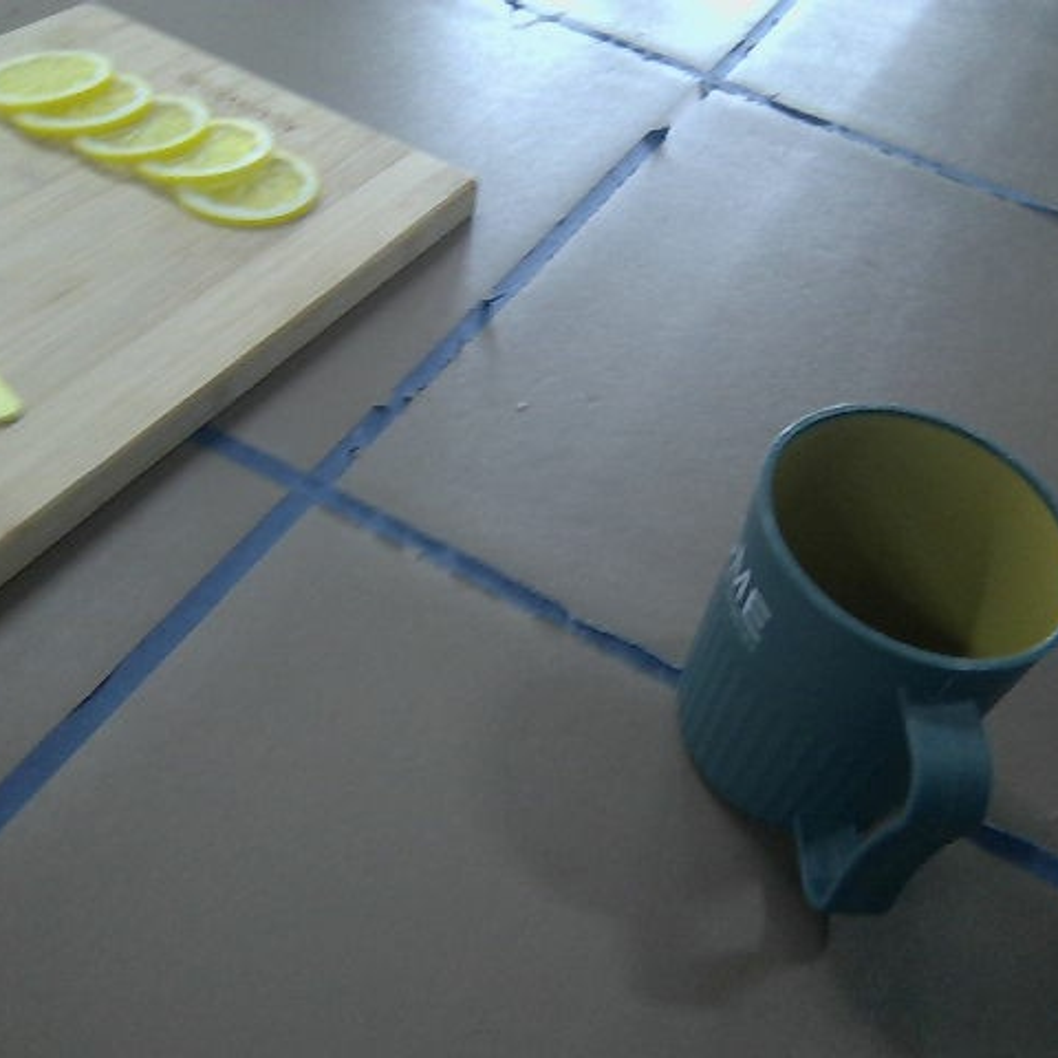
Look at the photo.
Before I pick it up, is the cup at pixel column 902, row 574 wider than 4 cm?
yes
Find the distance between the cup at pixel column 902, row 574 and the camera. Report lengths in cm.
From the lens, the cup at pixel column 902, row 574 is about 30.8 cm away.
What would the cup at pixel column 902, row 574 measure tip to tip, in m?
A ruler laid along the cup at pixel column 902, row 574 would read about 0.121 m.
